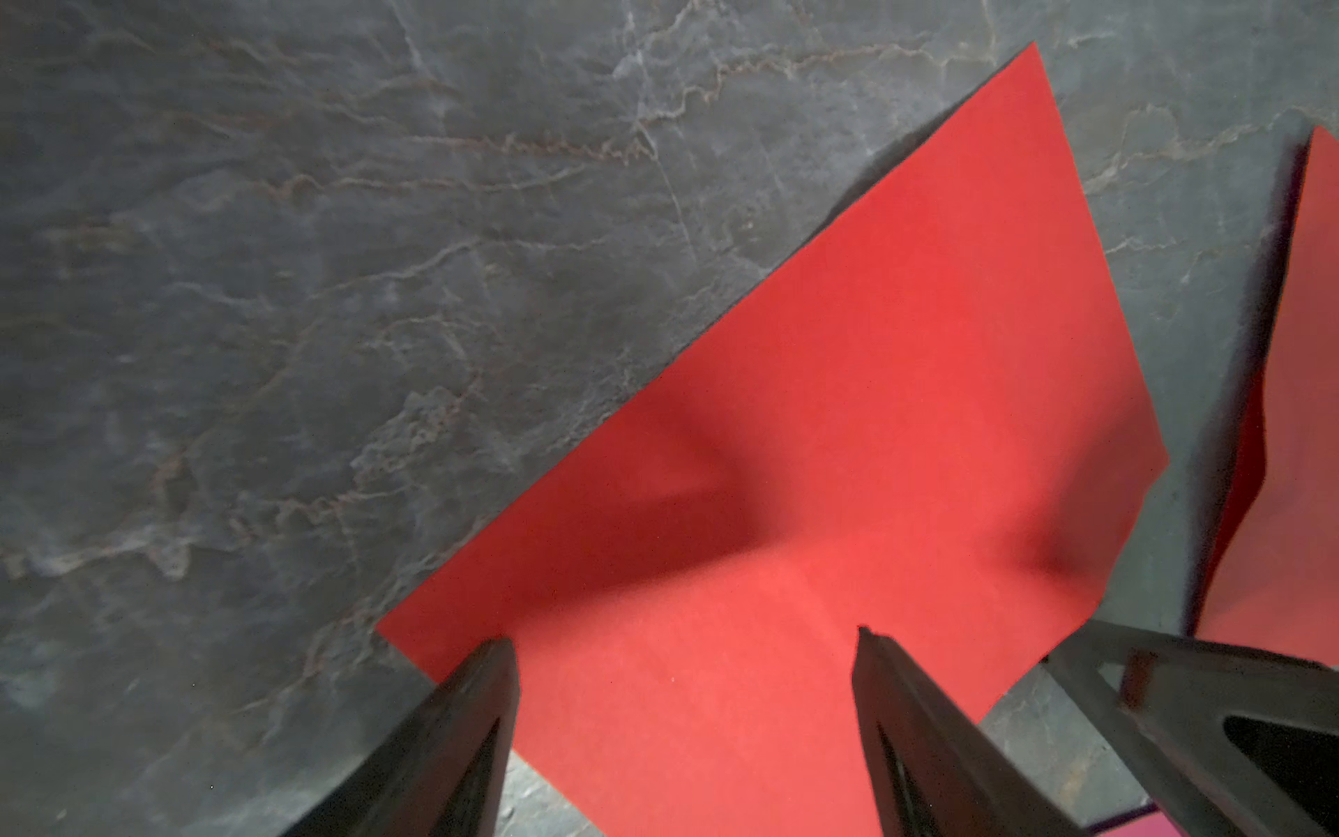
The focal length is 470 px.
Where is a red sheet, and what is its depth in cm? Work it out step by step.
Position in the image: (895, 455)
Edges: (559, 789), (1114, 294)
Size in the image = √((1114 − 559)² + (789 − 294)²) = 744 px
Physical size ≈ 20.7 cm
Depth = focal length × physical size ÷ size in the image = 470 × 20.7 ÷ 744 = 13.1 cm
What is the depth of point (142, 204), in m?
0.071
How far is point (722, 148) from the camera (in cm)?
10.2
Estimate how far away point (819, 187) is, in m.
0.111
